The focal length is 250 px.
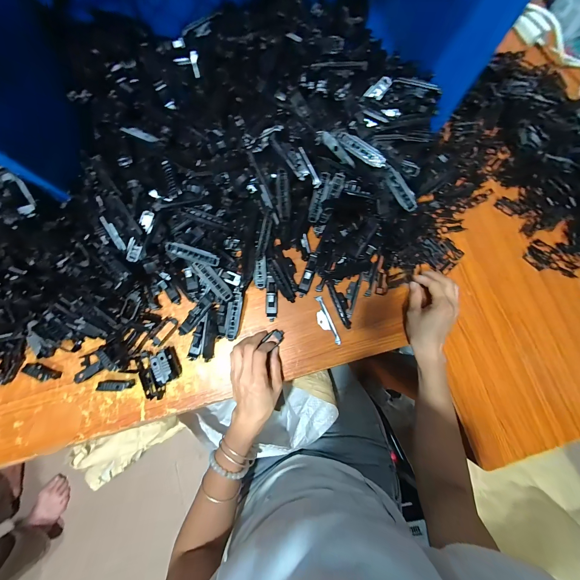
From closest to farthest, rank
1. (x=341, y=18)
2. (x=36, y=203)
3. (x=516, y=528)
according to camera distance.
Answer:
1. (x=36, y=203)
2. (x=341, y=18)
3. (x=516, y=528)

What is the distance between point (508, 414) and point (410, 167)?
1.316ft

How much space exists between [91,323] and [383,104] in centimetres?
54.1

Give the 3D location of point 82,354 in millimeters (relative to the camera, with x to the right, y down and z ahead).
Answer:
(-328, 102, 390)

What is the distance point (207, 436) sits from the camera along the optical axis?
1.495ft

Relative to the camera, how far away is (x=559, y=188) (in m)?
0.425

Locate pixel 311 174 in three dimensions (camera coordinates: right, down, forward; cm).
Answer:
(3.2, -17.3, 37.0)

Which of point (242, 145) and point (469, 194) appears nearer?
point (242, 145)

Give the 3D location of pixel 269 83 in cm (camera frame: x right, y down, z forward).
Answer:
(-3.0, -31.0, 37.0)

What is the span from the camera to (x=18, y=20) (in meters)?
0.338

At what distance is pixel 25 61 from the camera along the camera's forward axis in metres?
0.342

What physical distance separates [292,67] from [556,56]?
0.526 meters

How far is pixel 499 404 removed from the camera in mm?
373

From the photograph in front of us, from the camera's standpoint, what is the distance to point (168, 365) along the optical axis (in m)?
0.370

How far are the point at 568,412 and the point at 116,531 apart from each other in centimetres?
131.2

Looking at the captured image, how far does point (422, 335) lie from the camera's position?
353mm

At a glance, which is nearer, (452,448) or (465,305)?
(452,448)

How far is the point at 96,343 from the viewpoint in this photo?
394 mm

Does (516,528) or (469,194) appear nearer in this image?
(469,194)

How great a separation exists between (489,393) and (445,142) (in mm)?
427

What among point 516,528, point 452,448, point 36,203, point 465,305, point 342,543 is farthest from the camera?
point 516,528

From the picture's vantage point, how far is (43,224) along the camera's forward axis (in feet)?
1.054

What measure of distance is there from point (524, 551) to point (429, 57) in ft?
3.560
